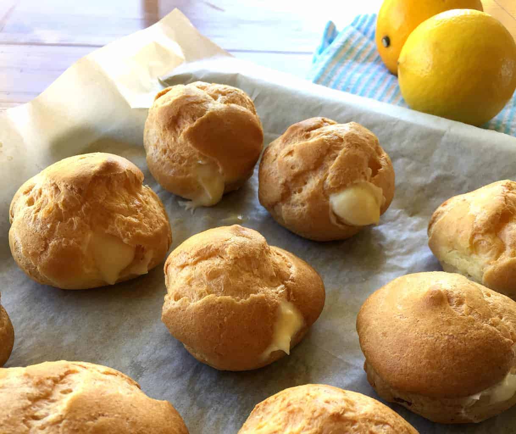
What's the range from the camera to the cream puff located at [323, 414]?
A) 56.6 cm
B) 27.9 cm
B)
